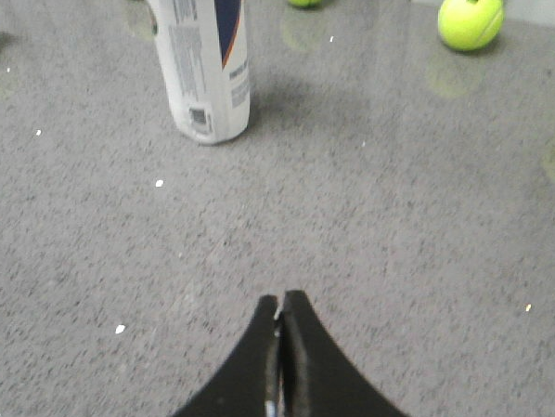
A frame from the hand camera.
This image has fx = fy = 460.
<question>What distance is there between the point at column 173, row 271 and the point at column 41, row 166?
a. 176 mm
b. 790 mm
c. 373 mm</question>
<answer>a. 176 mm</answer>
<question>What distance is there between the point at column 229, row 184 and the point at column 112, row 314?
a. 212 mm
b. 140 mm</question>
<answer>b. 140 mm</answer>
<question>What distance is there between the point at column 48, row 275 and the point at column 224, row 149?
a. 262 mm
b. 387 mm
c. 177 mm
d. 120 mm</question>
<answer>c. 177 mm</answer>
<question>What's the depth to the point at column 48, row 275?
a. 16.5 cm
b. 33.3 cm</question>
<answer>b. 33.3 cm</answer>
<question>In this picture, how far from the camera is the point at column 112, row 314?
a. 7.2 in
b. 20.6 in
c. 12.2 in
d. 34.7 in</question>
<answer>c. 12.2 in</answer>
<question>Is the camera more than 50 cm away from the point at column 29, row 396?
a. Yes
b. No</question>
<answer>b. No</answer>
